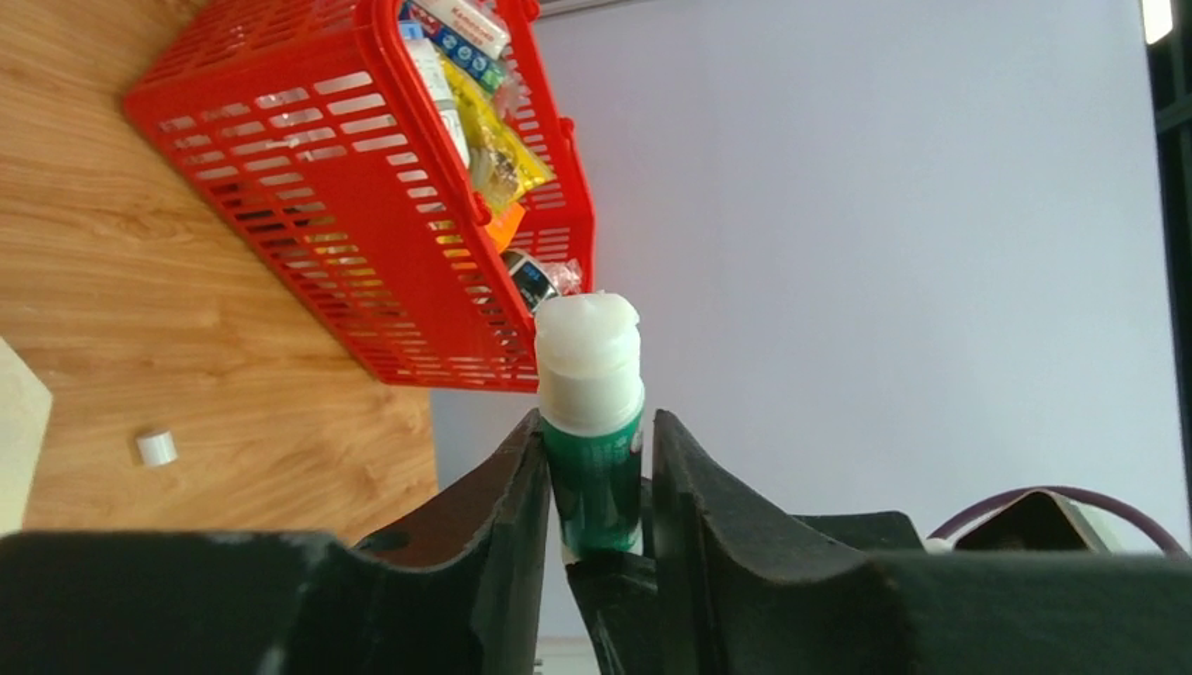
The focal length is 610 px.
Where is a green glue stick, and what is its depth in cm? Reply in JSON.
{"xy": [589, 338], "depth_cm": 11.2}
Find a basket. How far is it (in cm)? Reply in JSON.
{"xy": [283, 108], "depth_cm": 40.4}
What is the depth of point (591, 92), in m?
0.86
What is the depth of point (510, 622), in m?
0.07
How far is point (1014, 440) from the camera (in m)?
0.75
